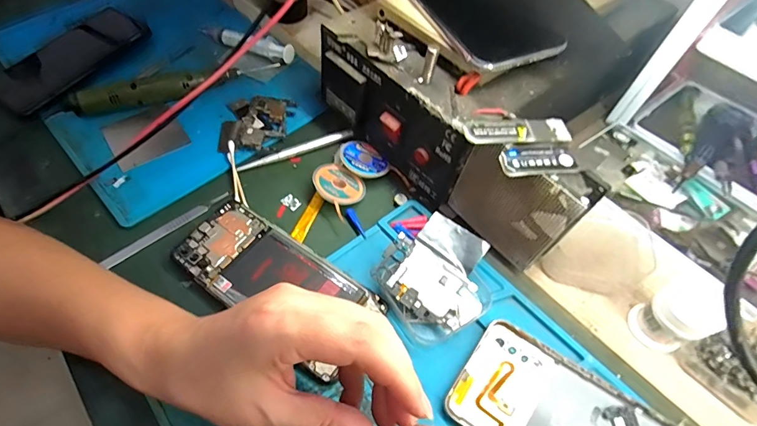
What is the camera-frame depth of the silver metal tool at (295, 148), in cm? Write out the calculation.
Edge pixels: (237, 170), (353, 131)
Real size across the line of sight: about 11.2 cm
Apparent size = sqrt((353 - 237)^2 + (170 - 131)^2) = 122 px
Focal length: about 400 px
Distance = focal length * real size / apparent size = 400 * 11.2 / 122 = 36.7 cm
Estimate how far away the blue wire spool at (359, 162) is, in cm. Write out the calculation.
Edge pixels: (341, 144), (382, 176)
Real size across the line of sight: about 4.6 cm
Apparent size = sqrt((382 - 341)^2 + (176 - 144)^2) = 52 px
Distance = focal length * real size / apparent size = 400 * 4.6 / 52 = 35.4 cm
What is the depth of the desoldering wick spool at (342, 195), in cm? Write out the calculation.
Edge pixels: (320, 165), (355, 204)
Real size across the line of sight: about 4.4 cm
Apparent size = sqrt((355 - 320)^2 + (204 - 165)^2) = 52 px
Distance = focal length * real size / apparent size = 400 * 4.4 / 52 = 33.8 cm
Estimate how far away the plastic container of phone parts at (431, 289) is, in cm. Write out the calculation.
Edge pixels: (385, 249), (476, 320)
Real size across the line of sight: about 8.2 cm
Apparent size = sqrt((476 - 385)^2 + (320 - 249)^2) = 115 px
Distance = focal length * real size / apparent size = 400 * 8.2 / 115 = 28.5 cm
